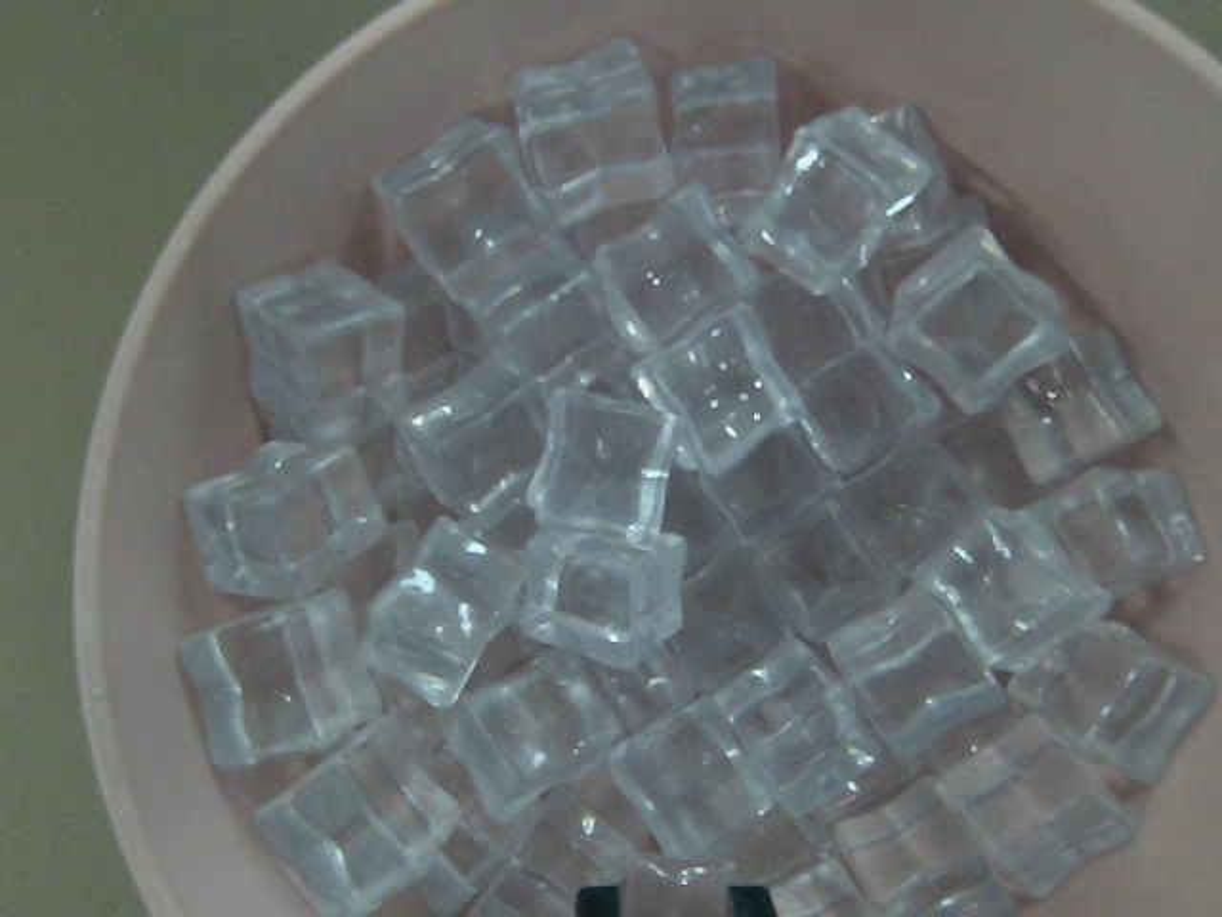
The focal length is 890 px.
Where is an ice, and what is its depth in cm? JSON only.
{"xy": [1104, 688], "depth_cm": 16.2}
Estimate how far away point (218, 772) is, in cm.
13.9
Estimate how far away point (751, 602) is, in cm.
17.1
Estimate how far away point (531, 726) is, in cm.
15.6
